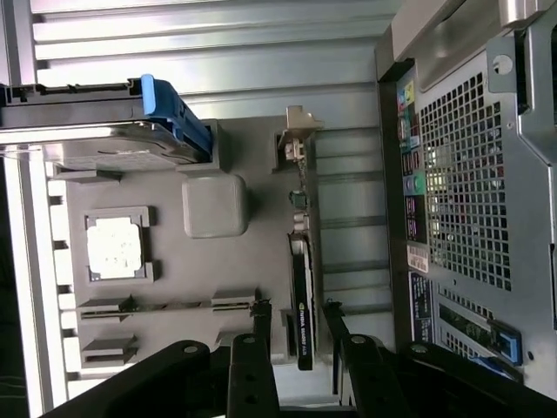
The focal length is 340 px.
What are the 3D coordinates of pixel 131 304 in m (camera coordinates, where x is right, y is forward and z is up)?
(-0.126, 0.294, -0.079)

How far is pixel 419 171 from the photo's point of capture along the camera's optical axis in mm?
254

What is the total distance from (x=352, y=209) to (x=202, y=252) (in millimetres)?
136

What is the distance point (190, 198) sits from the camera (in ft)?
0.516

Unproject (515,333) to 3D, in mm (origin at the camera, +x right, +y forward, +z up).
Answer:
(113, 161, -57)

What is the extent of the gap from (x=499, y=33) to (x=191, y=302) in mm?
276

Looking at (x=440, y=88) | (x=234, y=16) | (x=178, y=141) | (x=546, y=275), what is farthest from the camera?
(x=234, y=16)

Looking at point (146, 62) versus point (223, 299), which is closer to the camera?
point (223, 299)

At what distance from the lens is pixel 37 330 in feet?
0.998

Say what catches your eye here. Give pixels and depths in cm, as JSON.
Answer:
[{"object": "gpu", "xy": [302, 300], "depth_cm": 22.4}]

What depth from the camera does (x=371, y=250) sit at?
0.986 ft

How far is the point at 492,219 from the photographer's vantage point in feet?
0.569

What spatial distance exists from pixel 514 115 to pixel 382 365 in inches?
5.11

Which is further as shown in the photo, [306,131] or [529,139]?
[306,131]

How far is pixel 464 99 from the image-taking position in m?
0.190

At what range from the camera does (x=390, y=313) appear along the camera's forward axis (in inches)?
11.84

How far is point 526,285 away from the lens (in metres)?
0.152

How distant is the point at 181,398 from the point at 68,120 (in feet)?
0.402
